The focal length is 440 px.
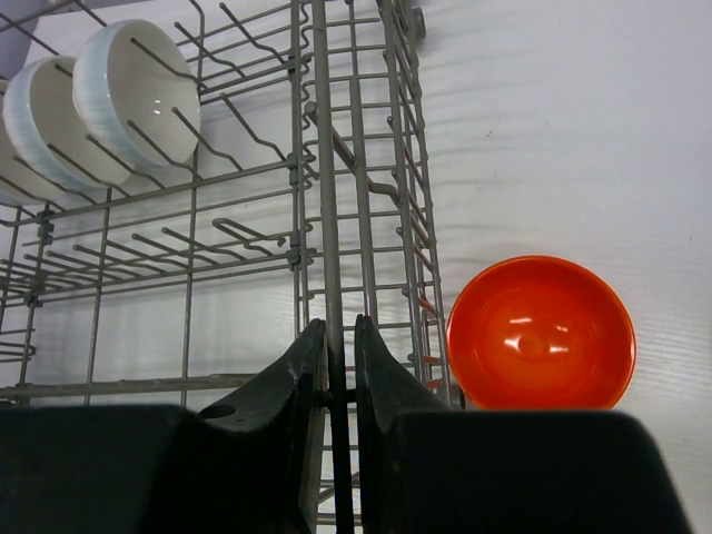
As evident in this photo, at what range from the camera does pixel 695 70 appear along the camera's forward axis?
32.5 cm

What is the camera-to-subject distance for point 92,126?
325 millimetres

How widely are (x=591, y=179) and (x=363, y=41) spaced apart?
0.243 m

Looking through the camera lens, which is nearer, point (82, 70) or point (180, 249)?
point (82, 70)

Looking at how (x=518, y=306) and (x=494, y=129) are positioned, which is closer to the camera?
(x=518, y=306)

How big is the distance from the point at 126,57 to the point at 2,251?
13.24 inches

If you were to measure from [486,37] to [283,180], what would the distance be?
0.726 feet

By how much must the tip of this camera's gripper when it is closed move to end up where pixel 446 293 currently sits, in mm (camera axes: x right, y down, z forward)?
(75, -1, 196)

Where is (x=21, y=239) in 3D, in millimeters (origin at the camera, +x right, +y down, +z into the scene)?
(-398, -36, 513)

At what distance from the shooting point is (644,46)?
1.117 ft

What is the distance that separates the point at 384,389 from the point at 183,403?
0.357 metres

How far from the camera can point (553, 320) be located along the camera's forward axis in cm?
30.2

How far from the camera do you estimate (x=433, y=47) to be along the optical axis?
0.399 metres

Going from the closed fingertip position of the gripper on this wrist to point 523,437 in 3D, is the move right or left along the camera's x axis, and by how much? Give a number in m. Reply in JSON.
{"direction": "right", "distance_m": 0.017}

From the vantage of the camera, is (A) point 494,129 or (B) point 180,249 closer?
(A) point 494,129

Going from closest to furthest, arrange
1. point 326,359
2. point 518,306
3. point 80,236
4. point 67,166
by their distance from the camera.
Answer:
point 326,359
point 518,306
point 67,166
point 80,236

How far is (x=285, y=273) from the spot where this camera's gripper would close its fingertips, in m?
0.244

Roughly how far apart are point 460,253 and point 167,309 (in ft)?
0.915

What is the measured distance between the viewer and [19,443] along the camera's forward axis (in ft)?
0.106

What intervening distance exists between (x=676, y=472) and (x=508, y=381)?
0.116m

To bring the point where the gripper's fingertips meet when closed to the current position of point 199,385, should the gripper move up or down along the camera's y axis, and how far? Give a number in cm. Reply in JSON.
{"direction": "down", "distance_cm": 8.1}

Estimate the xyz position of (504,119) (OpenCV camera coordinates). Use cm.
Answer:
(12.1, -12.5, 36.3)

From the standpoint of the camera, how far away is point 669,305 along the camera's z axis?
0.977ft

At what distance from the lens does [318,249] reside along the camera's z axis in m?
0.377

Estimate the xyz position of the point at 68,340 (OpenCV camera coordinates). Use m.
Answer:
(-0.306, 0.075, 0.459)

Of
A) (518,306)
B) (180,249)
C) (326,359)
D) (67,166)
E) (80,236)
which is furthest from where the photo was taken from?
(80,236)

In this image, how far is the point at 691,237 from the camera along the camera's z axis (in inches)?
11.91
